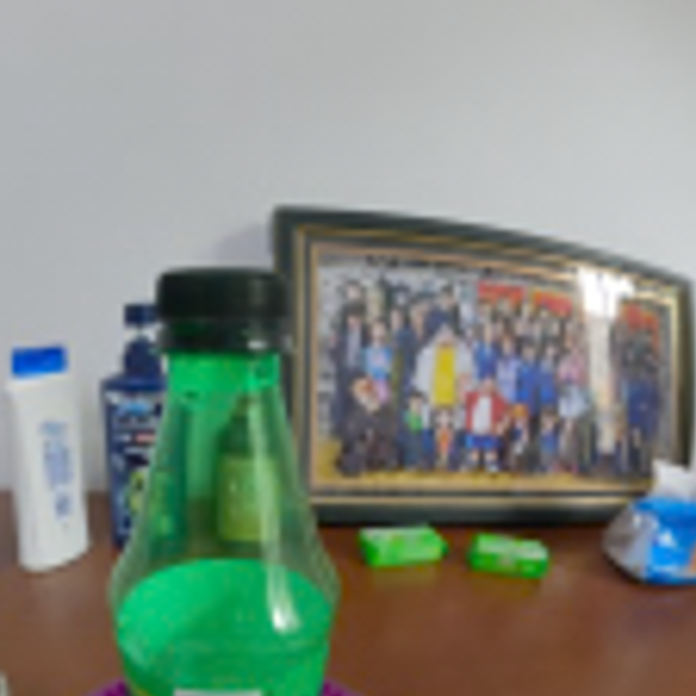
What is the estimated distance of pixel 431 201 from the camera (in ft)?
2.240

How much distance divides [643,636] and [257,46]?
0.773 meters

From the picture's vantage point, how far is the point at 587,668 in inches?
13.38

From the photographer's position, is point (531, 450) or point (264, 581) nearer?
point (264, 581)

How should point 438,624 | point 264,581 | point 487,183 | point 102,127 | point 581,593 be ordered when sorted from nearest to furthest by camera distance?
1. point 264,581
2. point 438,624
3. point 581,593
4. point 102,127
5. point 487,183

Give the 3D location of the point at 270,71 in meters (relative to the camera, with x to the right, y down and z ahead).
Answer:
(-0.077, -0.363, 0.634)

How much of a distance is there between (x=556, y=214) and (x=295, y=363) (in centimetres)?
43.5

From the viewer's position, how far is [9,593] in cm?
36.3

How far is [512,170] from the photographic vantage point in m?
0.701

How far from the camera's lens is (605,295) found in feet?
2.207

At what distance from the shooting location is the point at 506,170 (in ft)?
2.293

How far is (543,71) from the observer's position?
0.702 m

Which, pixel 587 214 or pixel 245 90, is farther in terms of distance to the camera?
pixel 587 214

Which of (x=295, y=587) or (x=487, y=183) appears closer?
(x=295, y=587)

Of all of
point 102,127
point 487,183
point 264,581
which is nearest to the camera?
point 264,581

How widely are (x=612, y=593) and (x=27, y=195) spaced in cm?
81.1

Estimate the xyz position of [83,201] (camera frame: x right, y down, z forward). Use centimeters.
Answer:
(-31.3, -19.7, 60.8)

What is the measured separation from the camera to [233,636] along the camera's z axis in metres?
0.088

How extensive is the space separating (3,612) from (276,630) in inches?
15.29

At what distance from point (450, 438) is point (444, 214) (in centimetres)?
28.2

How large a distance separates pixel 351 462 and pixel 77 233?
0.434 metres

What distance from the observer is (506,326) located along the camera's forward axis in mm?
648

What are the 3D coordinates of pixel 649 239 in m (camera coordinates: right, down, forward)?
(0.487, -0.198, 0.751)
